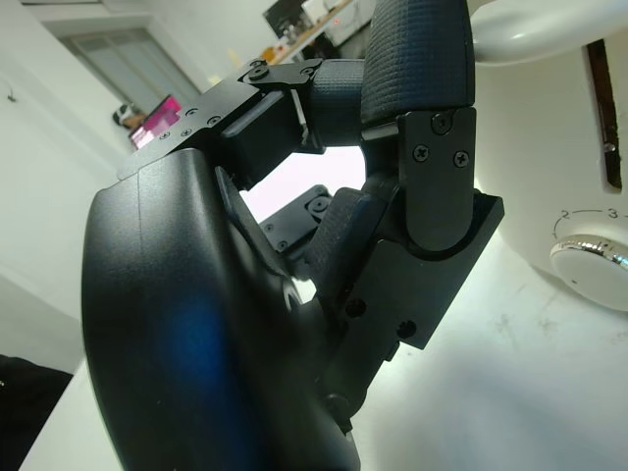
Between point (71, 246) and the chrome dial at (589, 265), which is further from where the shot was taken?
Point (71, 246) lies farther out.
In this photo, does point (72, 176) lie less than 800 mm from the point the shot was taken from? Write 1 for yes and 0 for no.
0
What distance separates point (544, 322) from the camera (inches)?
I'd estimate 5.1 in.
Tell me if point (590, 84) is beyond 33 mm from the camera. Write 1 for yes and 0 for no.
1
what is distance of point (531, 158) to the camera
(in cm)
The camera is 9.1 cm from point (531, 158).
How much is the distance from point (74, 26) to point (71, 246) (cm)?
That's roughly 209.6 cm.
